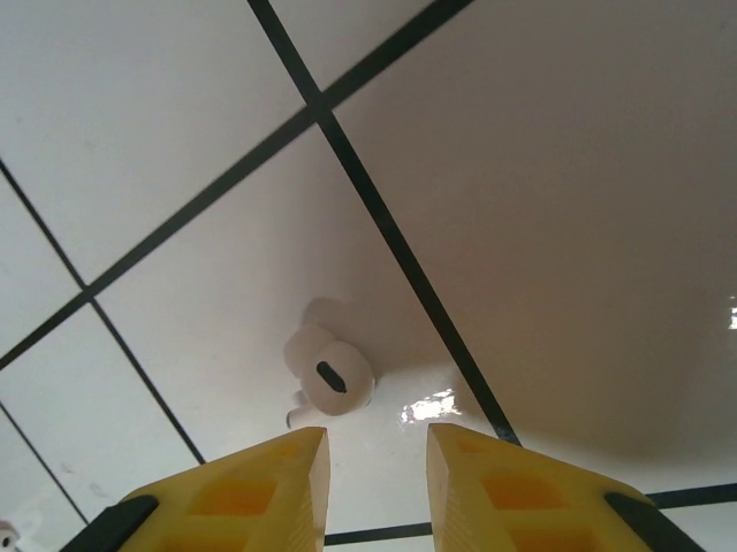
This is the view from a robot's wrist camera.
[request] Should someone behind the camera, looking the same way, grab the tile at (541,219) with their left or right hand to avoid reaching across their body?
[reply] Right
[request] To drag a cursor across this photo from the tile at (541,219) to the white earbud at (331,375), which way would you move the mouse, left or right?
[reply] Left
